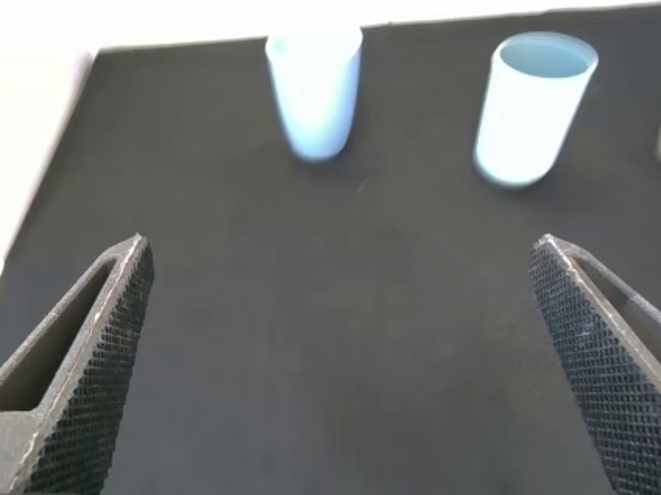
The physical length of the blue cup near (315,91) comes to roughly 11.4 centimetres.
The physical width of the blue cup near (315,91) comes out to 6.9 centimetres.
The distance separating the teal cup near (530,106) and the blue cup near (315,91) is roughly 16.5 centimetres.
